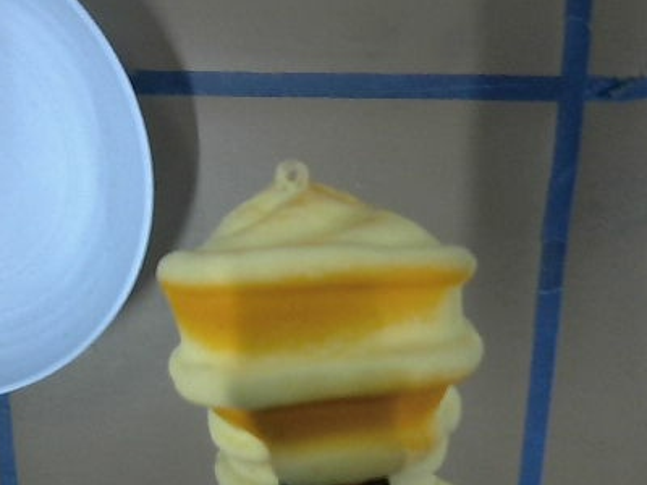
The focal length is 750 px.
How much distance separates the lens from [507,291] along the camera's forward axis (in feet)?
1.071

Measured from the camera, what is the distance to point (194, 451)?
353mm

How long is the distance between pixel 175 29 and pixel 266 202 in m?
0.178

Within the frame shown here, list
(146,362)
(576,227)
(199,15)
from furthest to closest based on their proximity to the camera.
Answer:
(146,362), (576,227), (199,15)

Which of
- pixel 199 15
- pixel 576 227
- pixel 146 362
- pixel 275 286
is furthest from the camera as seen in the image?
pixel 146 362

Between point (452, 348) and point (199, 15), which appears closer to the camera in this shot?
point (452, 348)

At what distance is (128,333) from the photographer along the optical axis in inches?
13.31

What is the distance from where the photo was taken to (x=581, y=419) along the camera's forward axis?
1.122 ft

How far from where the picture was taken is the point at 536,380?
0.337 metres

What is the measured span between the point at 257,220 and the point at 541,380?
9.14 inches

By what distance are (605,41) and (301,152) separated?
0.125m

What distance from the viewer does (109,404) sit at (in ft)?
1.141

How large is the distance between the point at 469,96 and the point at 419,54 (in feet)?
0.086

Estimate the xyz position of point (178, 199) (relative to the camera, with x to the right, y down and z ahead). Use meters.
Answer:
(-0.062, -0.018, 0.320)

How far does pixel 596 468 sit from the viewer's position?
34.9 cm

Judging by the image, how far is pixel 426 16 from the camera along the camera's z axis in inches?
11.63

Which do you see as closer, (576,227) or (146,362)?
(576,227)

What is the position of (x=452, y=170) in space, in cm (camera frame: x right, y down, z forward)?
(5.2, -3.0, 31.2)

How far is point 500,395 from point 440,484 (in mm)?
196

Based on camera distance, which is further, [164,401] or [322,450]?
[164,401]

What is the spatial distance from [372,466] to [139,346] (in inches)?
8.81

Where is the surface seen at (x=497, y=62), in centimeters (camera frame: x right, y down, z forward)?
(6.8, -7.1, 30.0)

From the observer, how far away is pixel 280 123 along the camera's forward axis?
0.309m
